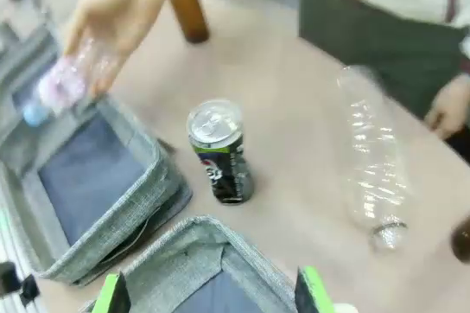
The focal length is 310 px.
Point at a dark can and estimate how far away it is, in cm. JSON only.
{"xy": [219, 153], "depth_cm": 30.5}
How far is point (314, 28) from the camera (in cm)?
46.3
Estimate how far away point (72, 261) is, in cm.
34.7
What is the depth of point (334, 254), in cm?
33.8
